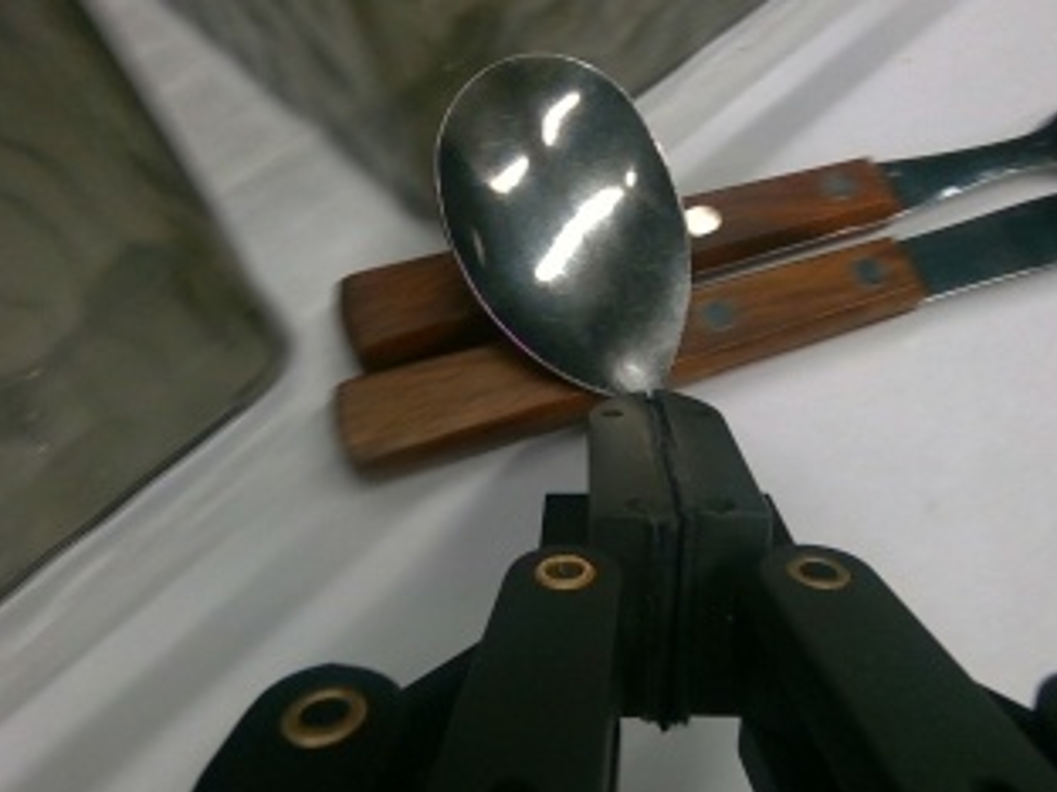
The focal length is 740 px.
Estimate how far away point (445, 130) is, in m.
0.09
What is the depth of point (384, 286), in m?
0.12
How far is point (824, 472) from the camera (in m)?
0.12
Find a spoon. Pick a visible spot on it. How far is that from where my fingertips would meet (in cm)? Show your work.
Where the fingertips would meet: pixel (645, 454), depth ≈ 11.4 cm
Spoon: pixel (567, 221), depth ≈ 9.5 cm
Forward = object depth − fingertip depth = 9.5 − 11.4 = -1.9 cm
Right of the fingertips ≈ -1.2 cm
Down from the fingertips ≈ -3.1 cm
Straight-line distance = √(forward² + right² + down²) = √((-1.9)² + (-1.2)² + (-3.1)²) = 3.8 cm
